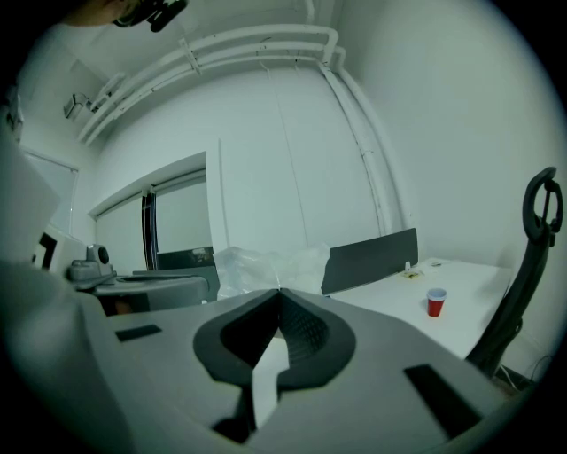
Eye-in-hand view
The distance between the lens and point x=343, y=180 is 0.809 metres.
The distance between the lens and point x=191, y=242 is 0.936 metres.
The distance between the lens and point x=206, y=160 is 0.799 metres.
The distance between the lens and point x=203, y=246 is 0.934 metres.
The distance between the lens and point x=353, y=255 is 0.660 metres.
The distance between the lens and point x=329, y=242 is 0.781 metres.
